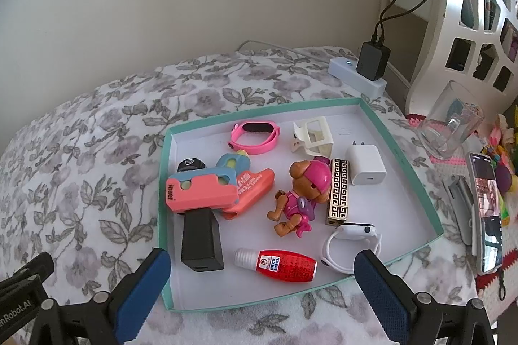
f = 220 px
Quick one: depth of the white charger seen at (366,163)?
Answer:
234 mm
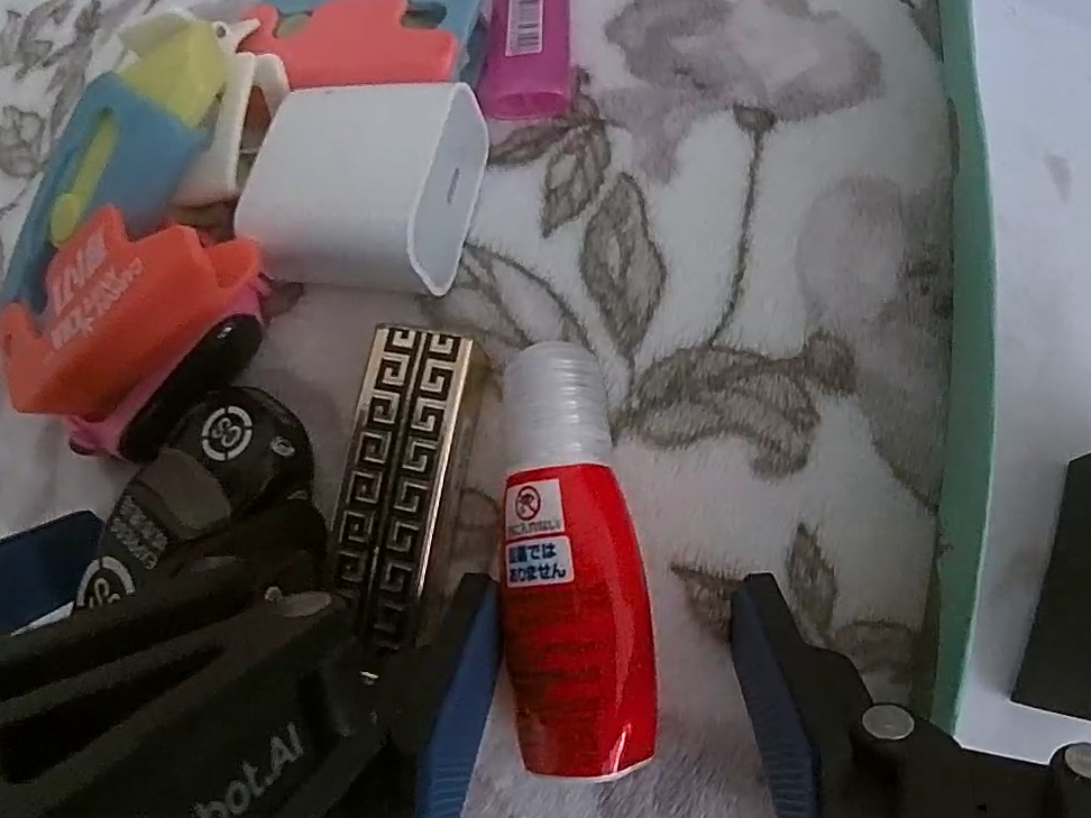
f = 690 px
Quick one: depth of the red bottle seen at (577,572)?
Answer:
108 mm
